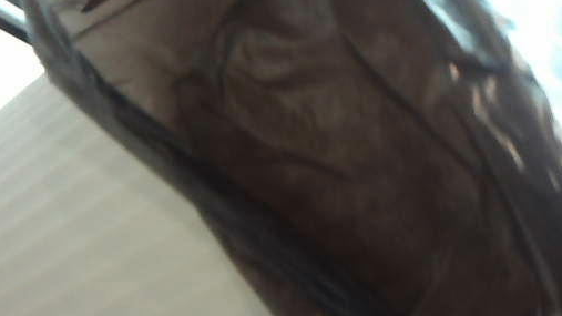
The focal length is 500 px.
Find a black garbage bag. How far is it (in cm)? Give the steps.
Location: (298, 58)
Opposite edges: (209, 224), (509, 46)
Size in the image = sqrt((509 - 209)^2 + (224 - 46)^2) = 349 px
Physical size: about 8.2 cm
Distance = focal length * physical size / size in the image = 500 * 8.2 / 349 = 11.7 cm
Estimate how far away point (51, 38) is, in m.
0.137
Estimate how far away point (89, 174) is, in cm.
15.7
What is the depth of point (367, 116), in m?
0.113
